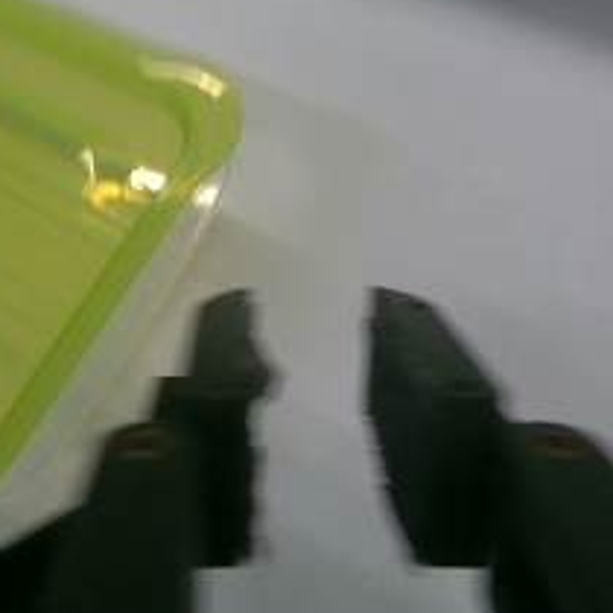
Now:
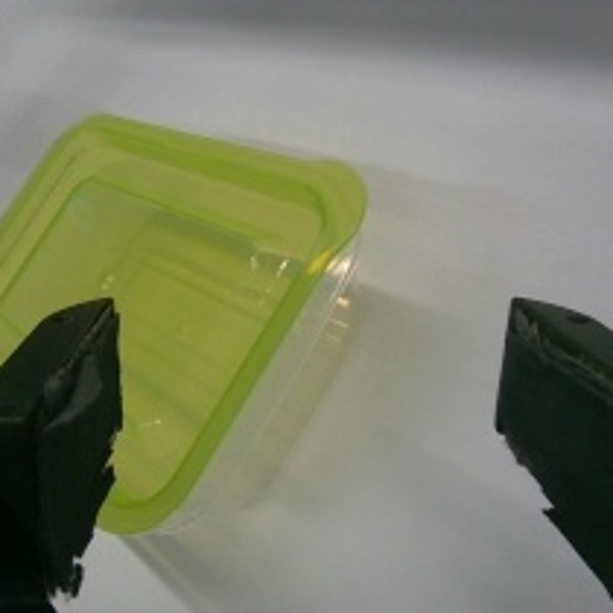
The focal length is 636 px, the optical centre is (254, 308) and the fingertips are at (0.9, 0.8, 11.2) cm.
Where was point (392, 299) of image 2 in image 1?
[254, 233]
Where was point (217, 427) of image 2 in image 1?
[53, 376]
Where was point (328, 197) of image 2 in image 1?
[194, 109]
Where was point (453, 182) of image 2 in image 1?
[326, 110]
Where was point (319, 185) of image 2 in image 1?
[184, 93]
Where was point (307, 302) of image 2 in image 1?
[167, 234]
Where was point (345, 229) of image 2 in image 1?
[215, 152]
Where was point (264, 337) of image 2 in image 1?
[111, 270]
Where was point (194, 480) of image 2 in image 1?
[22, 440]
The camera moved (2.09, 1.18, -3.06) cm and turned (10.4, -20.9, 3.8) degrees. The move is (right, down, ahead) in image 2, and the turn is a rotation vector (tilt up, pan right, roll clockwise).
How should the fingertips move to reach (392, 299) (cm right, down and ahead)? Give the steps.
Match in image 1: (254, 233)
Lens distortion: small
Corrected for the turn = (254, 233) rotated by (-10.4, 20.9, -3.8) degrees = (495, 341)
Parallax in x = 495 − 392 = 103 px
Pixels from centre = 495 − 254 = 241 px
Depth = (focal length × move right − pixels from centre × move ahead) ÷ parallax = (636 × 2.09 − 241 × (-3.06)) ÷ 103 = (1329.24 − (-737.46)) ÷ 103 = 2066.7 ÷ 103 = 20.1 cm
Right of the camera = (x − centre x) × depth ÷ focal length = (392 − 254) × 20.1 ÷ 636 = 4.4 cm
Down from the camera = (y − centre y) × depth ÷ focal length = (299 − 308) × 20.1 ÷ 636 = -0.3 cm
Offset = (right, down, depth) − fingertips = (4.4, -0.3, 20.1) − (0.9, 0.8, 11.2) = (3.5, -1.1, 8.9) cm
Between the fingers? no
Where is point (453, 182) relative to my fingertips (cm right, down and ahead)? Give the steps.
Match in image 1: (326, 110)
Lens distortion: small
Corrected for the turn = (326, 110) rotated by (-10.4, 20.9, -3.8) degrees = (563, 205)
Parallax in x = 563 − 453 = 110 px
Pixels from centre = 563 − 254 = 309 px
Depth = (focal length × move right − pixels from centre × move ahead) ÷ parallax = (636 × 2.09 − 309 × (-3.06)) ÷ 110 = (1329.24 − (-945.54)) ÷ 110 = 2274.78 ÷ 110 = 20.7 cm
Right of the camera = (x − centre x) × depth ÷ focal length = (453 − 254) × 20.7 ÷ 636 = 6.5 cm
Down from the camera = (y − centre y) × depth ÷ focal length = (182 − 308) × 20.7 ÷ 636 = -4.1 cm
Offset = (right, down, depth) − fingertips = (6.5, -4.1, 20.7) − (0.9, 0.8, 11.2) = (5.6, -4.9, 9.5) cm
Between the fingers? no
